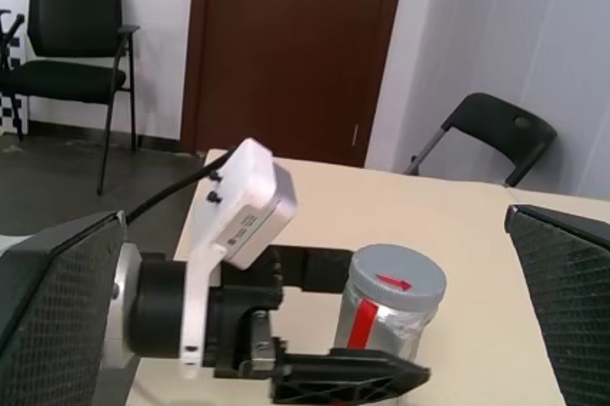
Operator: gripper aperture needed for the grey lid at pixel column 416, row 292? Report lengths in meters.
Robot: 0.05
